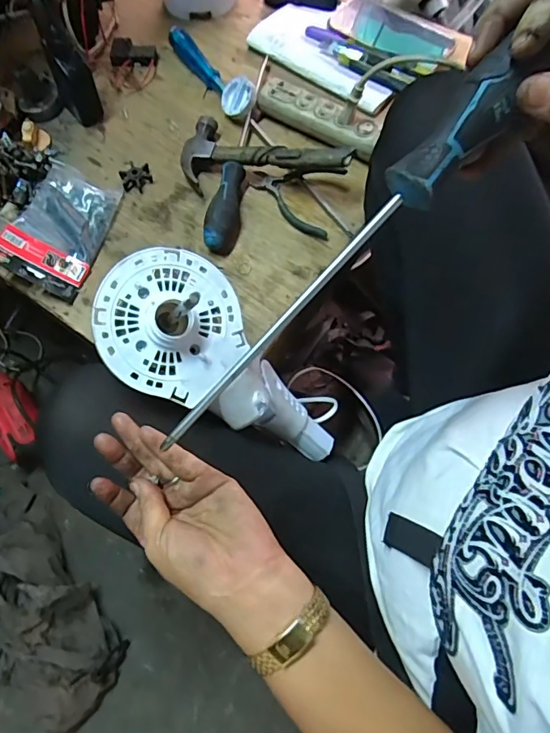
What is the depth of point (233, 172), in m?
0.58
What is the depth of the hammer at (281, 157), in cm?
56.2
